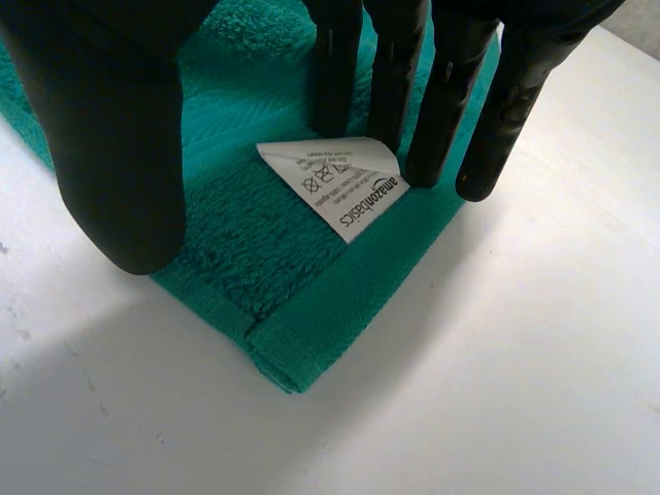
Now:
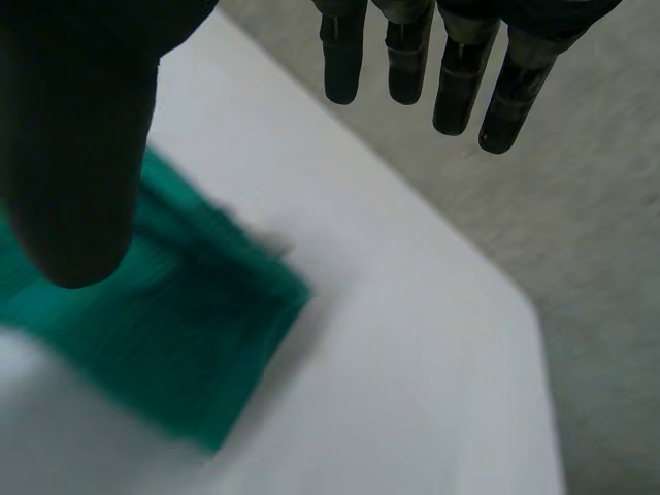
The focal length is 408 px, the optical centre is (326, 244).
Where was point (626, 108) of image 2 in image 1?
out of view
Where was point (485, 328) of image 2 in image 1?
out of view
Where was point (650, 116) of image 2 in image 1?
out of view
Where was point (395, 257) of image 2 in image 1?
out of view
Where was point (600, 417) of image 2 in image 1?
out of view
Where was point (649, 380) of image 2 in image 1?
out of view
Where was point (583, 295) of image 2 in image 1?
out of view
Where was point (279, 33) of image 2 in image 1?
out of view
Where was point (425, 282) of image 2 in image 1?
out of view
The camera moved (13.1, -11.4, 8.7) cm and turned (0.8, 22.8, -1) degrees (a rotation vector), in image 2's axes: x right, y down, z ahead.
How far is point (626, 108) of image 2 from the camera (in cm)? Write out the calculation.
Match in image 1: out of view, so can't triangulate
Depth by eye ≈ 49.2 cm
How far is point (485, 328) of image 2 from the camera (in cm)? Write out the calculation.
Match in image 1: out of view, so can't triangulate
Depth by eye ≈ 48.7 cm
